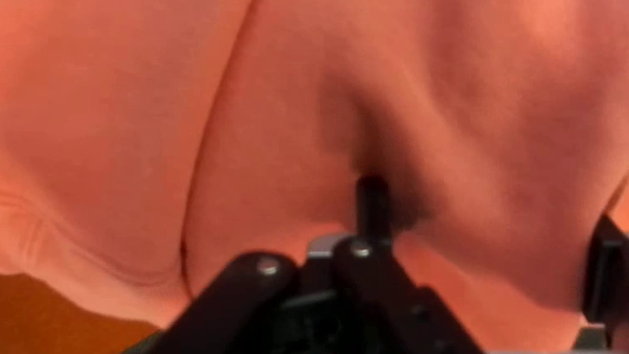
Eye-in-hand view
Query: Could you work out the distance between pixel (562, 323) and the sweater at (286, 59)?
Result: 3.8 inches.
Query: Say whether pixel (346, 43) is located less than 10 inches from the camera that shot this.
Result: Yes.
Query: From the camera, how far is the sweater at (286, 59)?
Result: 6.2 inches.
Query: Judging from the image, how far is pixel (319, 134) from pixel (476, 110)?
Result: 1.6 inches.
